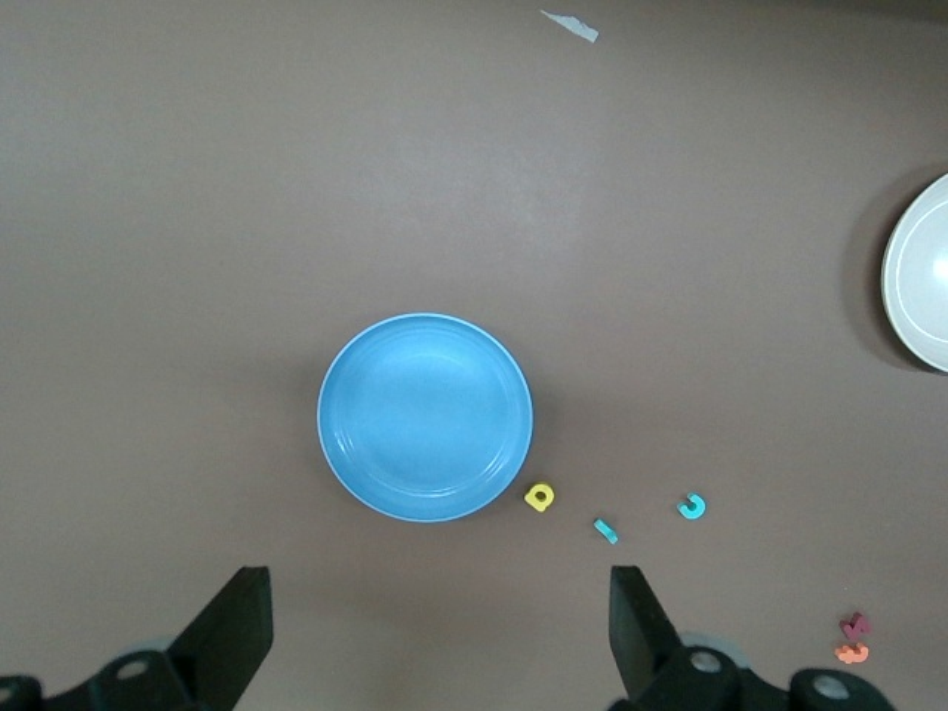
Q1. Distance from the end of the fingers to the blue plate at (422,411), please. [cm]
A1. 38.6 centimeters in a straight line.

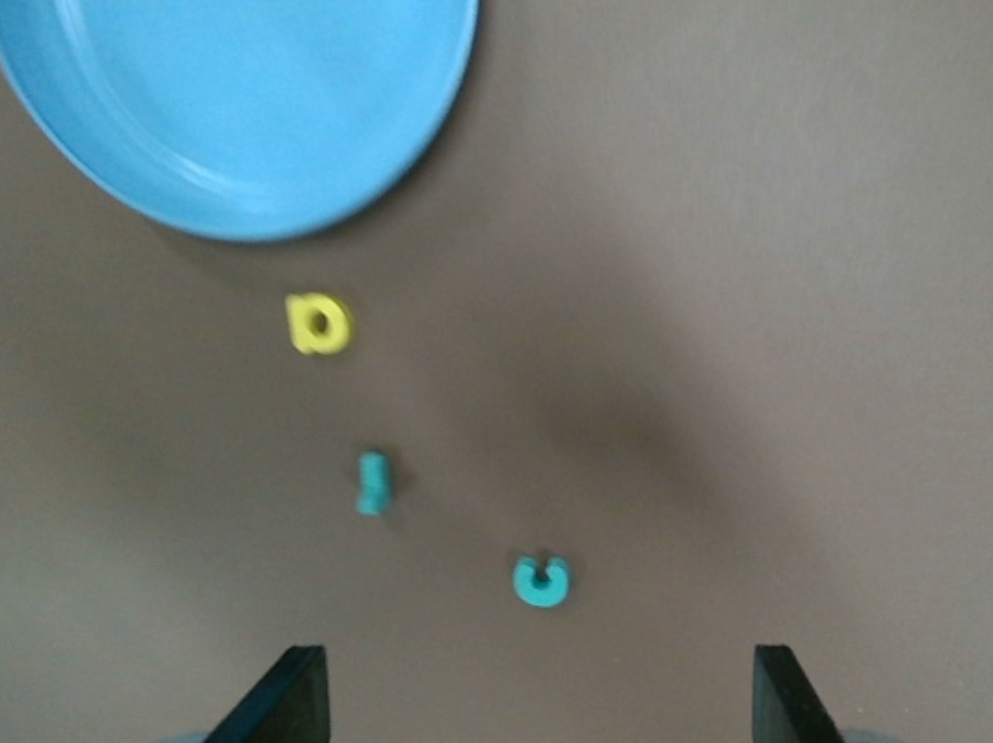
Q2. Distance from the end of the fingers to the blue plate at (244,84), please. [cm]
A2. 26.3 centimeters in a straight line.

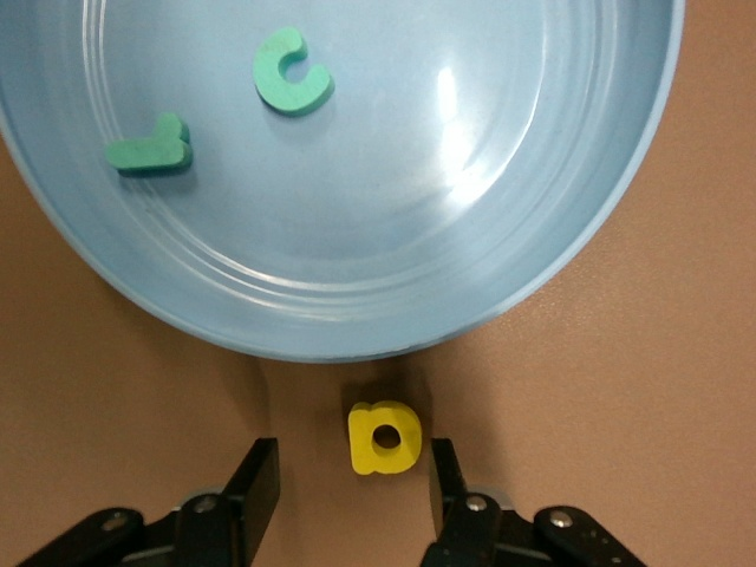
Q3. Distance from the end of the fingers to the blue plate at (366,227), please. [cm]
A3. 8.4 centimeters in a straight line.

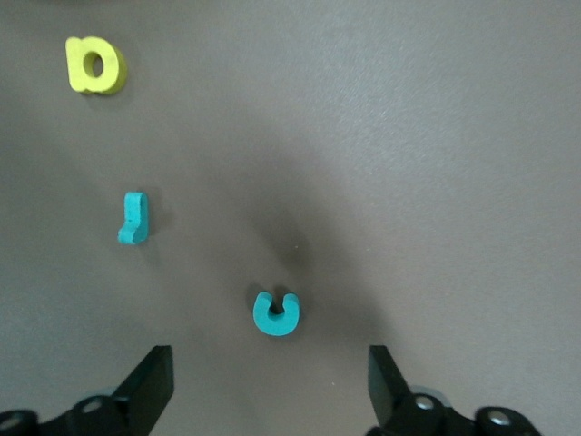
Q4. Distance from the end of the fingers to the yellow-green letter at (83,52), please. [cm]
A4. 16.9 centimeters in a straight line.

